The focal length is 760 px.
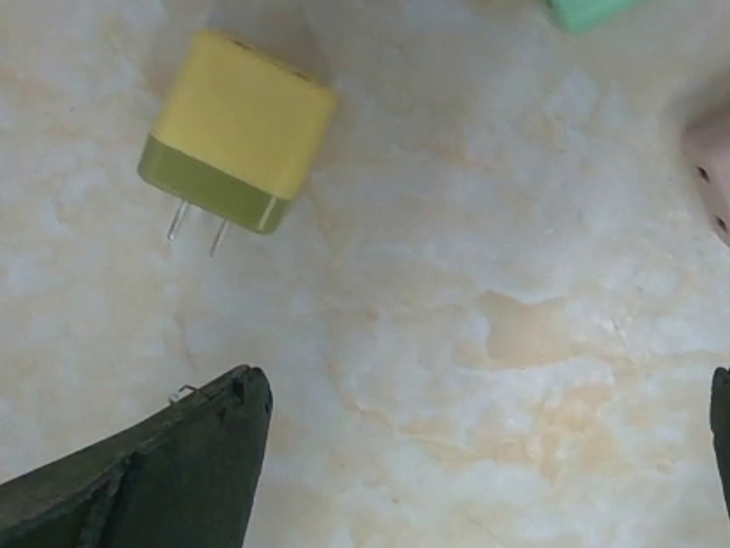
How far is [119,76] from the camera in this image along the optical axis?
23.7cm

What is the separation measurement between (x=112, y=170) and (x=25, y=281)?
4.8 centimetres

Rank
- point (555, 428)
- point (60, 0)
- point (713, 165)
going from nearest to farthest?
point (713, 165)
point (60, 0)
point (555, 428)

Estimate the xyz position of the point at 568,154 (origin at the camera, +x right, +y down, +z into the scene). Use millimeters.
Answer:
(65, -38, 235)

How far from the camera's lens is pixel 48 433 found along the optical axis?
0.279 metres

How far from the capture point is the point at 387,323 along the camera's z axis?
0.258 metres

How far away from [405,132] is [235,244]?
0.065 m

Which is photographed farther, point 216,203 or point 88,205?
point 88,205

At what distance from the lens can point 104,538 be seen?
0.298ft

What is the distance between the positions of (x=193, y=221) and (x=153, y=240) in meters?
0.015

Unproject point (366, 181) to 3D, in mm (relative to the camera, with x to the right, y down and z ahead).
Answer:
(1, -29, 242)

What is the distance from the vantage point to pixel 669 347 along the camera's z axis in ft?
0.833

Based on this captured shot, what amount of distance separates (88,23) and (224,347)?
0.106 m

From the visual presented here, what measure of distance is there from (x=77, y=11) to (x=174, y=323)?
9.8 centimetres

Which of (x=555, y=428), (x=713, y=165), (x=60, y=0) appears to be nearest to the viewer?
(x=713, y=165)

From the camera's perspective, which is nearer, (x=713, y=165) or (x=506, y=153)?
(x=713, y=165)

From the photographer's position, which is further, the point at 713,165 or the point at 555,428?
the point at 555,428

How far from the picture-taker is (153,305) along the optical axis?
0.261 m

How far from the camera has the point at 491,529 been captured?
283mm

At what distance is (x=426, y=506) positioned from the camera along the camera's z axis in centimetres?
28.1

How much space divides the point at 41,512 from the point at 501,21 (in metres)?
0.187

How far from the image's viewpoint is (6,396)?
276 mm

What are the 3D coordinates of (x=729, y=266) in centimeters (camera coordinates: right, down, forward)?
(12.4, -0.3, 24.3)
